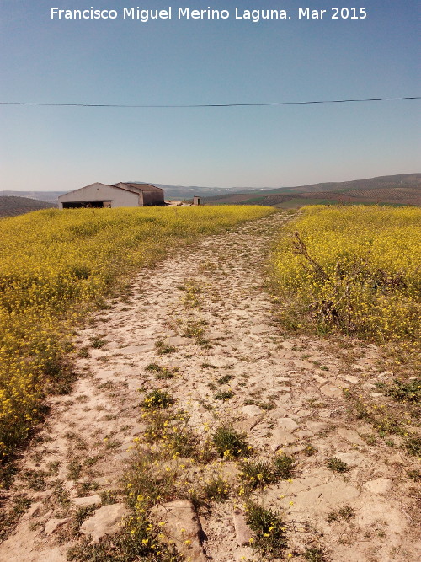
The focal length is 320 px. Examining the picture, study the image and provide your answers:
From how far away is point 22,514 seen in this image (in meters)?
2.98

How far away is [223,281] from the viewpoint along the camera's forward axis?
10.3 meters

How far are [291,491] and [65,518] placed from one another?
210 cm

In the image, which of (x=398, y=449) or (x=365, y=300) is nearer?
(x=398, y=449)

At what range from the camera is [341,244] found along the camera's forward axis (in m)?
11.4

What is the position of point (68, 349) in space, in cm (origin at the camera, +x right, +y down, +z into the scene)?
(-267, 128, 604)

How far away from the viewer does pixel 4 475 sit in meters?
3.41

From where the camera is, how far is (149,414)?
428cm

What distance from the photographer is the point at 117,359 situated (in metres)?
5.71

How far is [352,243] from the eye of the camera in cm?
1180

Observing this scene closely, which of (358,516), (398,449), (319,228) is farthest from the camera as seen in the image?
(319,228)

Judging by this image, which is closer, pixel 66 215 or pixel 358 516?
pixel 358 516

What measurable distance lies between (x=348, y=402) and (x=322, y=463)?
1192 mm

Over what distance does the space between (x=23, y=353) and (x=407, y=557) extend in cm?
607

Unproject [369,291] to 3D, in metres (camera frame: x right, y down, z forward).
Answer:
(3.74, 0.24, 7.57)

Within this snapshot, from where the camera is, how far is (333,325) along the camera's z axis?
6.52 m

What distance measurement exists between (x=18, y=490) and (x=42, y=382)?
204 cm

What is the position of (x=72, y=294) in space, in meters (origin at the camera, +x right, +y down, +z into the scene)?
(-3.79, 0.37, 8.85)

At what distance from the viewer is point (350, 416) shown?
4.03 m

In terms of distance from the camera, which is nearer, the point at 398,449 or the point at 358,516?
the point at 358,516

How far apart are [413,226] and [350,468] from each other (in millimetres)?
16889

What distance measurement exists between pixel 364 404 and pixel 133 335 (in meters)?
4.37

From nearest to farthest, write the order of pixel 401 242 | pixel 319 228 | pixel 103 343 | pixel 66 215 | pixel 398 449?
pixel 398 449 < pixel 103 343 < pixel 401 242 < pixel 319 228 < pixel 66 215
